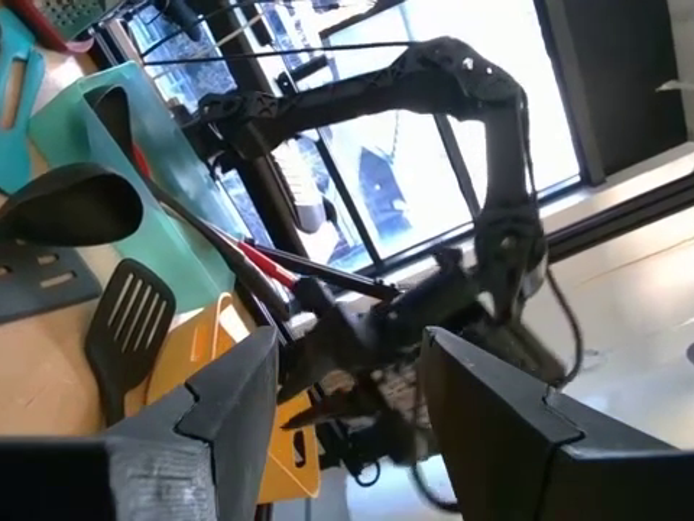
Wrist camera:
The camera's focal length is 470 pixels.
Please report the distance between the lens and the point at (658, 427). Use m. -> Around 3.063 metres
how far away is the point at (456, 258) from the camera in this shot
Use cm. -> Around 44.6 centimetres
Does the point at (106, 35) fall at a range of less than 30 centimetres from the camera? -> Nope
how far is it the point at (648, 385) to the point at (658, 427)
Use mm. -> Around 259 millimetres
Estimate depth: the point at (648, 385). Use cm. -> Around 317.9 centimetres
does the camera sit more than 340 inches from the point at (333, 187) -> Nope
